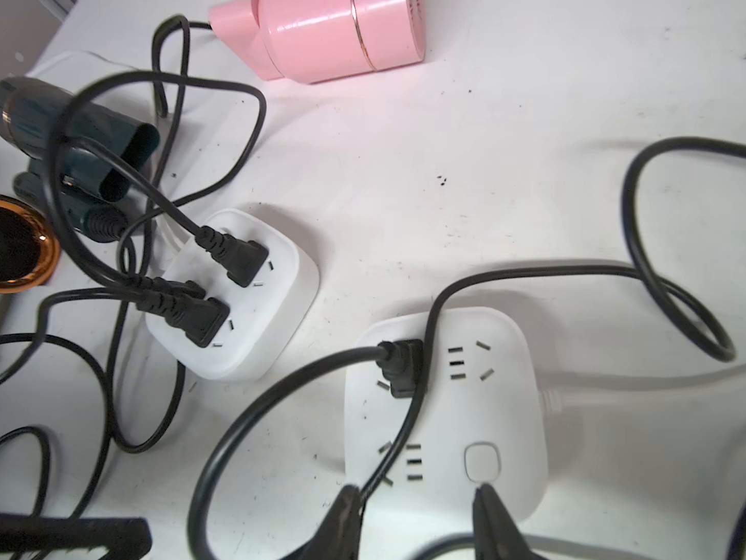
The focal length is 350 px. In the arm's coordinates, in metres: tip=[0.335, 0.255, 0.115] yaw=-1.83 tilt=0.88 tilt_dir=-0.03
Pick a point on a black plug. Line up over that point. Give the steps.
Black plug: at (241, 255)
Spot straight below the gripper: (456, 484)
Offset right in the picture ≈ -0.123 m
Offset up in the picture ≈ 0.114 m
Picture right, in the arm's axes = (cos(yaw), sin(yaw)) = (cos(-1.83), sin(-1.83)) = (-0.256, -0.967)
Picture up, in the arm's axes = (-sin(yaw), cos(yaw)) = (0.967, -0.256)
Move = offset right × picture right + offset up × picture up = -0.123 × (-0.256, -0.967) + 0.114 × (0.967, -0.256) = (0.142, 0.090) m
Goal = tip + move = (0.335, 0.255) + (0.142, 0.090) = (0.477, 0.345) m
Distance to move = √(0.142² + 0.090²) = 0.168 m
Lined up already (within 0.02 m)? 0.168 ≥ 0.02, so no
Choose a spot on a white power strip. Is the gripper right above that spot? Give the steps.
White power strip: at (269, 305)
Spot straight below the gripper: (456, 484)
Offset right in the picture ≈ -0.110 m
Offset up in the picture ≈ 0.089 m
Picture right, in the arm's axes = (cos(yaw), sin(yaw)) = (cos(-1.83), sin(-1.83)) = (-0.256, -0.967)
Picture up, in the arm's axes = (-sin(yaw), cos(yaw)) = (0.967, -0.256)
Move = offset right × picture right + offset up × picture up = -0.110 × (-0.256, -0.967) + 0.089 × (0.967, -0.256) = (0.114, 0.084) m
Goal = tip + move = (0.335, 0.255) + (0.114, 0.084) = (0.449, 0.339) m
Distance to move = √(0.114² + 0.084²) = 0.142 m
Lined up (within 0.02 m)? 0.142 ≥ 0.02, so no
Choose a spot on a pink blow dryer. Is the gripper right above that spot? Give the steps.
Pink blow dryer: at (310, 41)
Spot straight below the gripper: (456, 484)
Offset right in the picture ≈ -0.096 m
Offset up in the picture ≈ 0.277 m
Picture right, in the arm's axes = (cos(yaw), sin(yaw)) = (cos(-1.83), sin(-1.83)) = (-0.256, -0.967)
Picture up, in the arm's axes = (-sin(yaw), cos(yaw)) = (0.967, -0.256)
Move = offset right × picture right + offset up × picture up = -0.096 × (-0.256, -0.967) + 0.277 × (0.967, -0.256) = (0.292, 0.022) m
Goal = tip + move = (0.335, 0.255) + (0.292, 0.022) = (0.627, 0.277) m
Distance to move = √(0.292² + 0.022²) = 0.293 m
Lined up (within 0.02 m)? 0.293 ≥ 0.02, so no
